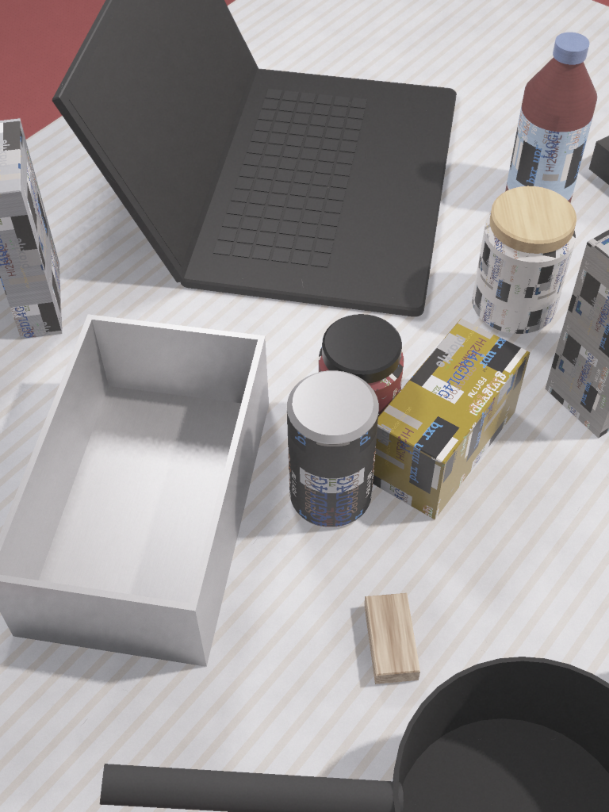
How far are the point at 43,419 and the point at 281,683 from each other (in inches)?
12.35

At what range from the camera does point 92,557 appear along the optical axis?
795 mm

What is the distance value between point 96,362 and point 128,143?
0.20 meters

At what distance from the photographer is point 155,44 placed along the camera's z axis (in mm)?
965

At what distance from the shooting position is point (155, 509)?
0.82m

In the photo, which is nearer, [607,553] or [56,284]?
[607,553]

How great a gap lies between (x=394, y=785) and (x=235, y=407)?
0.38m

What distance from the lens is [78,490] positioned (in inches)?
32.77

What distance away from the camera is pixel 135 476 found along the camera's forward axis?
0.84 m

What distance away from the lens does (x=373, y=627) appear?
74.3 centimetres

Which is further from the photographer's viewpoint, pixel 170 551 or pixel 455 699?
pixel 170 551

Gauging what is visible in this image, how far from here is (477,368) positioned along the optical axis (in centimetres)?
80.8

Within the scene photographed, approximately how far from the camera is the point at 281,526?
81.4 centimetres

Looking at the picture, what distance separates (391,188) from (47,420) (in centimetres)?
45.3

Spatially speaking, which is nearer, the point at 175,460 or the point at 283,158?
the point at 175,460

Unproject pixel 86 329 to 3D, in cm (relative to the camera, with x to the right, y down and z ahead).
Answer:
(-17.4, -6.1, 82.3)

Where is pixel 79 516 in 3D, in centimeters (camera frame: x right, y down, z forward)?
(-17.9, 8.8, 81.7)
